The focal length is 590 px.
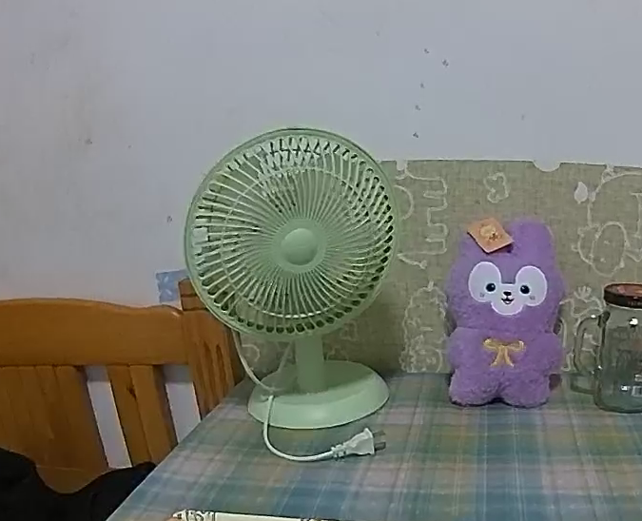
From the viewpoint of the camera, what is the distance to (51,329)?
0.892 meters

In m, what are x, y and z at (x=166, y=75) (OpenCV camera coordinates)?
(-0.226, -0.267, 0.790)

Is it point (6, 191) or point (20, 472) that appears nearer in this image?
point (20, 472)

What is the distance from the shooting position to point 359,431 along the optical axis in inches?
23.95

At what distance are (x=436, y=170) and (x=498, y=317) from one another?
206mm

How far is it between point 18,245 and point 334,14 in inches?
24.39

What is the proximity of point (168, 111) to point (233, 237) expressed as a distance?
0.331 meters

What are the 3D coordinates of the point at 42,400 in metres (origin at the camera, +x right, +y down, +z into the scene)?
(-0.500, 0.213, 0.930)

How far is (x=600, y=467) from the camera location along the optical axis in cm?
47.6

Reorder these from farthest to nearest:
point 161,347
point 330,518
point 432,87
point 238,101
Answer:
point 161,347
point 238,101
point 432,87
point 330,518

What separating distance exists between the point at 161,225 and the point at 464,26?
0.485 metres

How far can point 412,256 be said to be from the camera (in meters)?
0.746

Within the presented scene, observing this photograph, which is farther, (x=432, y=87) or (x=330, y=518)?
(x=432, y=87)

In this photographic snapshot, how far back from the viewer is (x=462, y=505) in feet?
1.473

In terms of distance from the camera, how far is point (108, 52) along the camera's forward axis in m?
0.809

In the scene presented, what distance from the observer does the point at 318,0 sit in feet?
2.357

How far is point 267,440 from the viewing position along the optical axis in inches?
23.60

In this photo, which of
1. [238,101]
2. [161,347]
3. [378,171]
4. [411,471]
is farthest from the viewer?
[161,347]

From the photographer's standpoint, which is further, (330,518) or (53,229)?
(53,229)

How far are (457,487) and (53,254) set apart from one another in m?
0.730

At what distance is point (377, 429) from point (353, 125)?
1.231 ft

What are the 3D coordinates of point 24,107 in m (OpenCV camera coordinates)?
(-0.499, -0.272, 0.866)

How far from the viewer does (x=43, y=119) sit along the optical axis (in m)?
0.858
